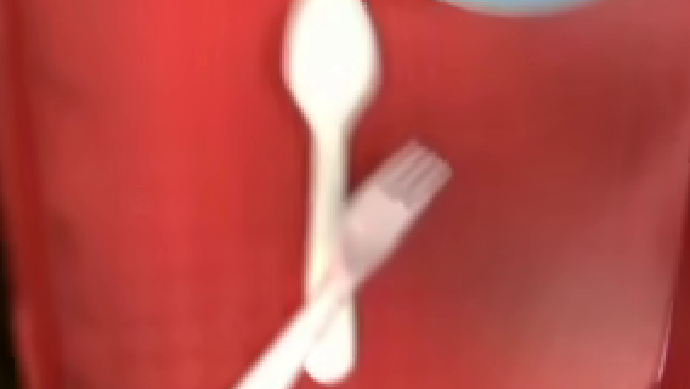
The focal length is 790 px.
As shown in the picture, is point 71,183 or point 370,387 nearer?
point 71,183

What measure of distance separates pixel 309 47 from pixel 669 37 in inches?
6.14

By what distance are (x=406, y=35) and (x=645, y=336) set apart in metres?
0.187

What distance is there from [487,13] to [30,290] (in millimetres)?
200

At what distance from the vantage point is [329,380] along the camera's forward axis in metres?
0.332

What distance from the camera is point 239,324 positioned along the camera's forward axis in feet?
1.029

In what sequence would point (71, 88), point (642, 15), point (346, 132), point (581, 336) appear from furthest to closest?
point (581, 336)
point (642, 15)
point (346, 132)
point (71, 88)

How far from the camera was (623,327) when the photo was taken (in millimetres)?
371

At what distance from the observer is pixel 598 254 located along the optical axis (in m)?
0.356

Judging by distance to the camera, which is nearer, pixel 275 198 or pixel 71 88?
pixel 71 88

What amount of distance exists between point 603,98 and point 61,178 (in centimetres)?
21.9

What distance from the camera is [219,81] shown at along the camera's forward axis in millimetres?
286

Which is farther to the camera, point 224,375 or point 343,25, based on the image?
point 224,375

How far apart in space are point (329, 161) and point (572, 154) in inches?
4.26

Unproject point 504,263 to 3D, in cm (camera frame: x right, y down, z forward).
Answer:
(6.7, 3.0, 34.3)

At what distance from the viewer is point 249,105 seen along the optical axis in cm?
29.1

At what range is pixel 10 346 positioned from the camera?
0.941ft

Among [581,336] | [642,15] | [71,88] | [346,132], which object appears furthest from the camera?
[581,336]

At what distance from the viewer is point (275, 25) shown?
0.940 ft

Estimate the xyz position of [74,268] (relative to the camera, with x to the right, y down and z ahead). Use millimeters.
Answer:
(-101, 28, 288)

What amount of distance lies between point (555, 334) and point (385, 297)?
0.086 meters

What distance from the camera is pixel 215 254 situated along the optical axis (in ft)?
0.994

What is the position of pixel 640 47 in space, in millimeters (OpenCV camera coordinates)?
(120, -60, 334)
